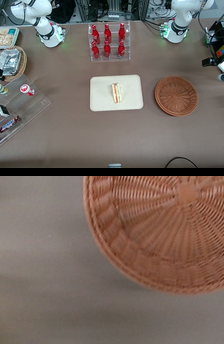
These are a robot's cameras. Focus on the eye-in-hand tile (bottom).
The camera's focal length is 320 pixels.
Report the depth value at point x=63, y=339. Use mm. Just the number. 610
What's the 3D distance point x=32, y=314 to point x=12, y=182, in mm? Just the number. 234
I want to know how far point x=12, y=182 is from the camera. Use mm. Just the number. 523
What's the depth of point x=133, y=302 in this frame, in mm? Just the number. 564
How far is point x=151, y=307 from where the picture was taken, in mm? Just the number. 562
In this image, is point x=32, y=314 over 1000 millimeters away from the camera? Yes or no? no
I want to know how far point x=33, y=251 is from the camera. Use mm. Just the number. 556
